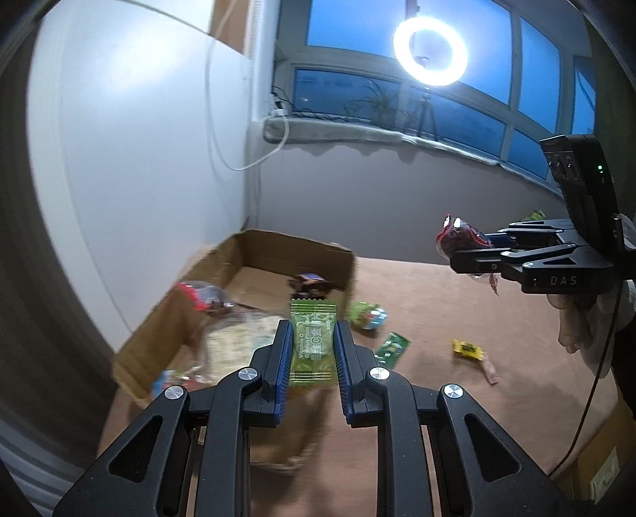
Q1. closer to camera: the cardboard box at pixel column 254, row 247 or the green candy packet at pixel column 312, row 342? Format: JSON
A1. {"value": "green candy packet"}

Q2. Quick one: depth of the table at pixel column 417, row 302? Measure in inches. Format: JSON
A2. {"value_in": 12.9}

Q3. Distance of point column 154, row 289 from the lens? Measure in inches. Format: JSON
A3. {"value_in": 11.1}

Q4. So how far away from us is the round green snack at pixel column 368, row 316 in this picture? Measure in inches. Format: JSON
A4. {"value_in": 10.9}

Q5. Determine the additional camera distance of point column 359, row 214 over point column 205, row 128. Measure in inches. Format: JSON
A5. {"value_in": 16.9}

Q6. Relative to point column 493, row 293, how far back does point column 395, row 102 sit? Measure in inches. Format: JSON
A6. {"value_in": 28.4}

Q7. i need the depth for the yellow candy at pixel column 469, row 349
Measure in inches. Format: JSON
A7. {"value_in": 9.8}

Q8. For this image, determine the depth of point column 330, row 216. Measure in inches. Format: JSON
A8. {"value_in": 31.7}

